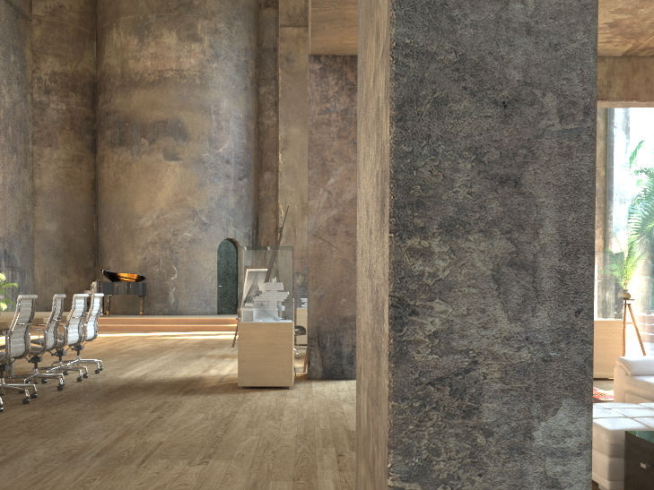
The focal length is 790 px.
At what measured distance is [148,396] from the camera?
7770 mm

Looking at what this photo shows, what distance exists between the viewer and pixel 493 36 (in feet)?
5.72

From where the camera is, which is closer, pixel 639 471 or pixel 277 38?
pixel 639 471

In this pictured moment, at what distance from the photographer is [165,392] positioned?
8.05m

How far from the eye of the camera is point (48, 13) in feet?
77.2

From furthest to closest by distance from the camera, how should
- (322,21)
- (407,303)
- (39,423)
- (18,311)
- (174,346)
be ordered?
(174,346) > (322,21) > (18,311) > (39,423) > (407,303)

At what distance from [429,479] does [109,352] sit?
40.3ft

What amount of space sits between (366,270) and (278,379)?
623 cm

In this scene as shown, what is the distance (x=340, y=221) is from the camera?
9.43 m

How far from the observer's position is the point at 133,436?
5.61 metres

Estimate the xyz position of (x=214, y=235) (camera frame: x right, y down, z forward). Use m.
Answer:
(-3.29, -0.28, 23.16)

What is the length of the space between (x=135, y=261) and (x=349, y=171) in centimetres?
1468

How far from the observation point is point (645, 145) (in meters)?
38.5

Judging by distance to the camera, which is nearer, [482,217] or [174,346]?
[482,217]

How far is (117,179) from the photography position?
2330 centimetres

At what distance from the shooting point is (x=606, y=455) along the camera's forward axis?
407 cm

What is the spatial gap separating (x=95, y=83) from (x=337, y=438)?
70.5 feet

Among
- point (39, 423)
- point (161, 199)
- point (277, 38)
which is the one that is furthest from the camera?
point (277, 38)

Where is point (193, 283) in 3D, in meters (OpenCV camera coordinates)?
(-3.88, 1.13, 22.80)

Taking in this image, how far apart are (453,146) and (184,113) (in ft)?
72.3

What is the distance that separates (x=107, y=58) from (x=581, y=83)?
23775 mm

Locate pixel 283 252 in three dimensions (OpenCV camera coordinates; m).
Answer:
(-2.95, 0.52, 53.89)

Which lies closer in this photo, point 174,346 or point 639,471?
point 639,471
